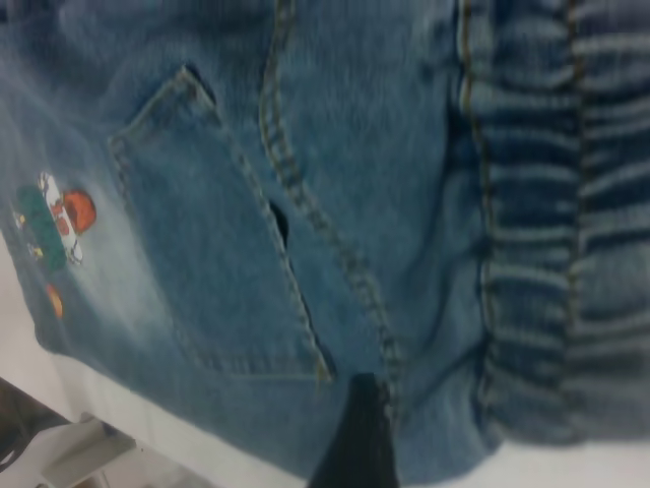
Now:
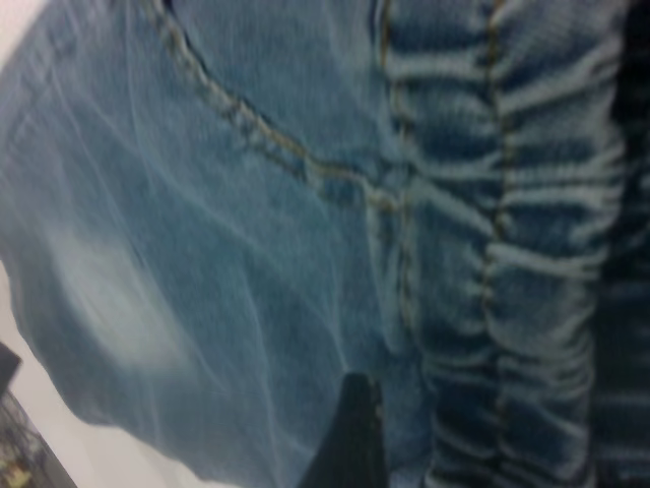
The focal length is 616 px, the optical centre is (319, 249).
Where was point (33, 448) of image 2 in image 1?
out of view
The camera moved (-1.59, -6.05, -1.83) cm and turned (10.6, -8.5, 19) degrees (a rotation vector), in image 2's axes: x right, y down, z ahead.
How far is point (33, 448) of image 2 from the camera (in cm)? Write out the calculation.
In image 1: out of view, so can't triangulate
Depth by eye ≈ 195.8 cm
